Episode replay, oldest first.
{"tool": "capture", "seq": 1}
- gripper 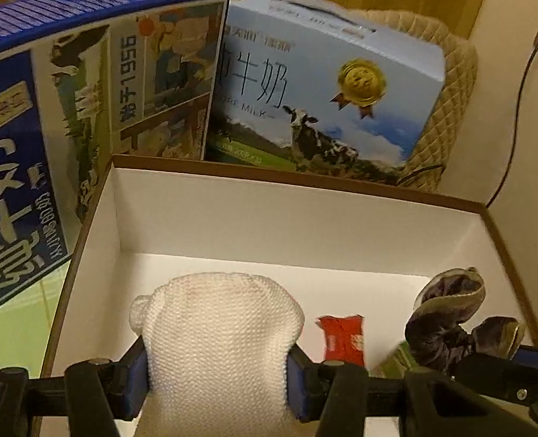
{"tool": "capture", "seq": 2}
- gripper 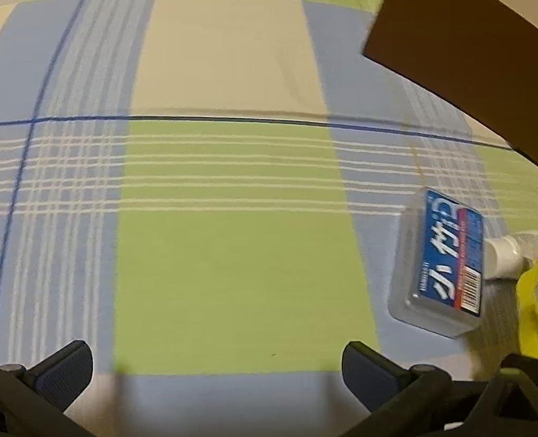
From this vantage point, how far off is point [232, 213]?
24.1 cm or so.
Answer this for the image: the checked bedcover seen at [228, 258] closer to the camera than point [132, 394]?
No
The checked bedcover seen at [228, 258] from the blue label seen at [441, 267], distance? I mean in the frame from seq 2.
About 12.5 cm apart.
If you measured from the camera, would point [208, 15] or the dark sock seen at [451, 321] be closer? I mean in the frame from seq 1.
It's the dark sock seen at [451, 321].
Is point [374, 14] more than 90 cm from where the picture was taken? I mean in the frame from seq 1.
No
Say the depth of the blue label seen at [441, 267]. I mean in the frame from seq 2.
It's about 21.3 cm away.
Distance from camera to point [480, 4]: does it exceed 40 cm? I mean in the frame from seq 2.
No
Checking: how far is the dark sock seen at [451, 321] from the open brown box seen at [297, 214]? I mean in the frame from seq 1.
It comes to 18.6 cm.
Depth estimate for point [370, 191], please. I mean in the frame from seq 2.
Its depth is about 27.0 cm.
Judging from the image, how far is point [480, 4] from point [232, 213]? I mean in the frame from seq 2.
~25.3 cm
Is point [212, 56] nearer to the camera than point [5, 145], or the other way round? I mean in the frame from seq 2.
Point [5, 145] is closer.
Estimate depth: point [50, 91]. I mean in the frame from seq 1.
Maybe 22.4 cm.
